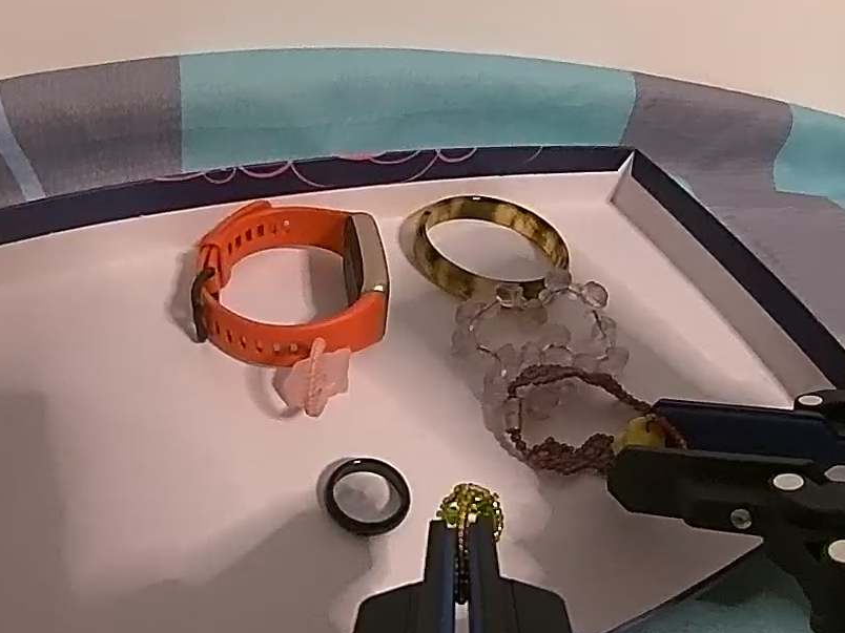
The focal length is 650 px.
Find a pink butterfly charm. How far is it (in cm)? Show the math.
Location: (312, 380)
Edges: (291, 406), (345, 350)
Span in the image = sqrt((345 - 291)**2 + (406 - 350)**2) = 78 px
Physical span ~ 2.3 cm
Distance = focal length * physical span / span in the image = 650 * 2.3 / 78 = 19.2 cm
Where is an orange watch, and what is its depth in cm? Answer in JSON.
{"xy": [253, 228], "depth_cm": 21.5}
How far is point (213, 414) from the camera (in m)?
0.174
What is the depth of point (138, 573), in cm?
13.7
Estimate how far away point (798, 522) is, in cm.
11.9
